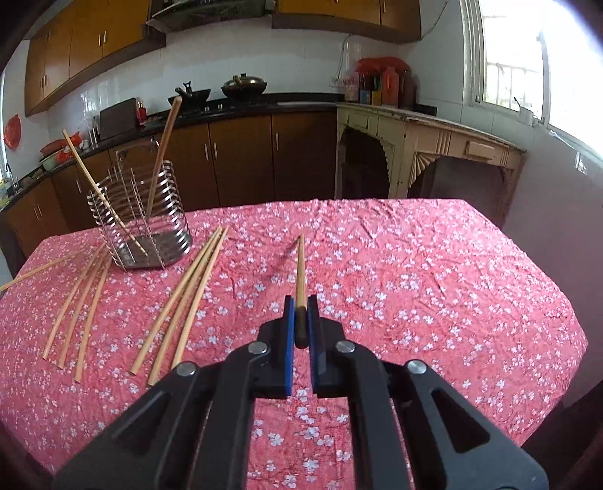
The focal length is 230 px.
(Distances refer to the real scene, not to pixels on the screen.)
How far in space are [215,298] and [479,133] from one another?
958mm

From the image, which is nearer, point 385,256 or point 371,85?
point 385,256

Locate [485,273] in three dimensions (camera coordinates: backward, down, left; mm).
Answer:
(-278, 43, -291)

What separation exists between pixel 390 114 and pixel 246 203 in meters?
1.105

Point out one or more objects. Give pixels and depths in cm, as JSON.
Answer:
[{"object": "pale wooden side table", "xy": [433, 150], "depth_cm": 63.6}]

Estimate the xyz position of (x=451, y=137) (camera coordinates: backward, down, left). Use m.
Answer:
(-0.605, -0.372, -0.516)

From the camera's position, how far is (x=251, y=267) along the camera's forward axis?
0.295 metres

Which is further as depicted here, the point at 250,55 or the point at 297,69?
the point at 297,69

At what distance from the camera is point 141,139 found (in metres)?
1.089

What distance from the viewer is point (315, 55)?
140.8cm

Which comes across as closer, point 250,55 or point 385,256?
point 385,256

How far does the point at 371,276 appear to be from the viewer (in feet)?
0.934

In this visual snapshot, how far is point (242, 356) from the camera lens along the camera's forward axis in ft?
0.238

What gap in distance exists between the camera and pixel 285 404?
0.158 m

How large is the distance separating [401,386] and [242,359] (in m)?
0.056

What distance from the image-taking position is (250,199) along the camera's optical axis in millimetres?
1496

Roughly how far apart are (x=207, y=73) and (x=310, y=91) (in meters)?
0.862

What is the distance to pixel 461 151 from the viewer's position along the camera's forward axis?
64.1 cm
